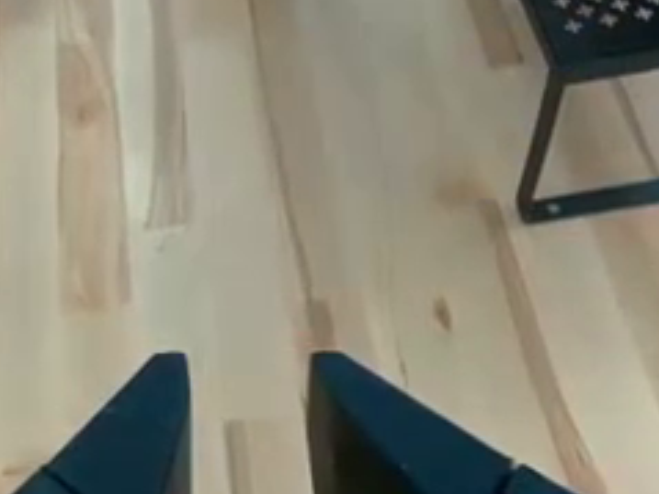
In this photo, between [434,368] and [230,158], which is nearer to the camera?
[434,368]

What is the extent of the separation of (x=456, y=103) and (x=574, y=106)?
0.231 feet

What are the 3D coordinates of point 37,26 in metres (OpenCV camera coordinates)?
(-0.214, -0.162, 0.633)

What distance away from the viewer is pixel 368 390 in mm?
96

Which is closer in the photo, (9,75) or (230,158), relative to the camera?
(230,158)

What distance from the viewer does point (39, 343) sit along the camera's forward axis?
50.3 centimetres

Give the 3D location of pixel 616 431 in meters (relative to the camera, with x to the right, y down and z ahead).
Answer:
(0.140, 0.092, 0.477)

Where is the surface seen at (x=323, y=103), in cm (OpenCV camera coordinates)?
(-0.6, -9.3, 58.9)

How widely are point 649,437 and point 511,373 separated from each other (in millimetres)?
71

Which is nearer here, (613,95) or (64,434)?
(64,434)

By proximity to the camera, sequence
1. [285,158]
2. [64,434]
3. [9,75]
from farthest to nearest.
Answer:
[9,75] > [285,158] > [64,434]

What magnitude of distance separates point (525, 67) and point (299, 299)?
0.217 metres

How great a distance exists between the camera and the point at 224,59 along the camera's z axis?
61.0 cm

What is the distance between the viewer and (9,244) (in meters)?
0.538

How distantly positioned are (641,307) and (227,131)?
263 millimetres

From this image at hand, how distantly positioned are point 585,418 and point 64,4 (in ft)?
1.475

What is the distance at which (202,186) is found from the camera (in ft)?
1.829

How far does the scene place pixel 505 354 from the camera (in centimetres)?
49.8

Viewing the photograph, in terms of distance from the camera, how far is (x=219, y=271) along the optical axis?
0.526 meters

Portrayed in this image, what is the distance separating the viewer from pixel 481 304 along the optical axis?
1.685 feet

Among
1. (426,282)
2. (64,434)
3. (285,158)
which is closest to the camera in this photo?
(64,434)

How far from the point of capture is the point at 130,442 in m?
0.078

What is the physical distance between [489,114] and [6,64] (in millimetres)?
331
